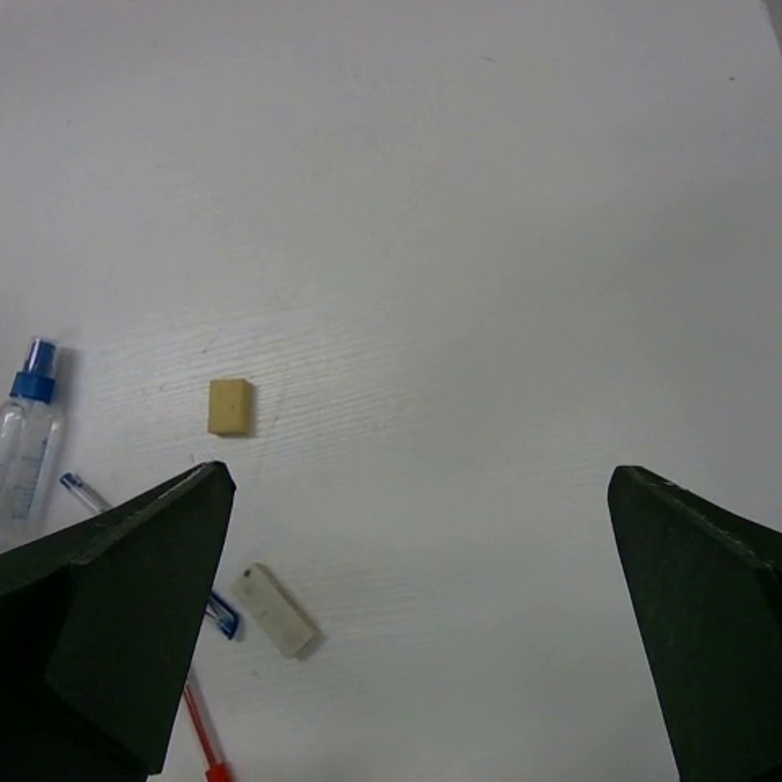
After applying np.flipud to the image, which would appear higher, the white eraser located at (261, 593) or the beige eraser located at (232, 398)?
the white eraser
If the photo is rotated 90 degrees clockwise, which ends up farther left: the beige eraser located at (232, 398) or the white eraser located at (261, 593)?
the white eraser
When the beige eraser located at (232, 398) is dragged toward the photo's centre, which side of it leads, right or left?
right
